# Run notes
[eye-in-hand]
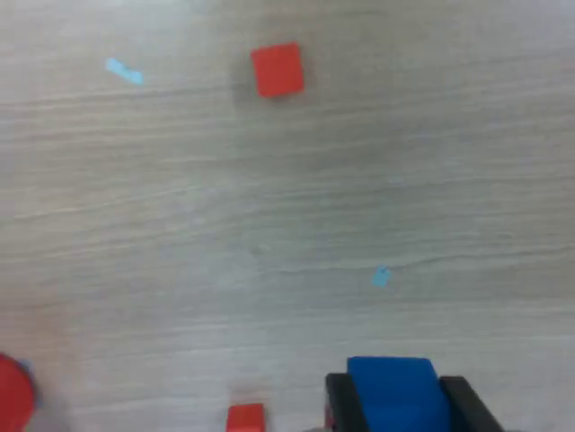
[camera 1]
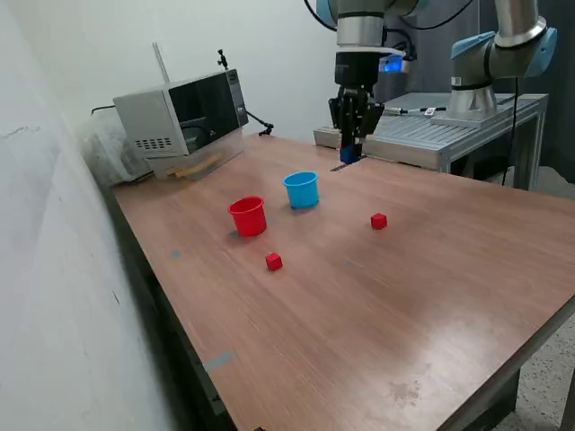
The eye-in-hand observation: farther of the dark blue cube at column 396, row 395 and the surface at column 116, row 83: The surface at column 116, row 83
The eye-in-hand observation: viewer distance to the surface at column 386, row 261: 14.7 inches
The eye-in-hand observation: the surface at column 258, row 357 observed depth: 15.9 inches
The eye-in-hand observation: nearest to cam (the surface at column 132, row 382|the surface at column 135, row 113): The surface at column 135, row 113
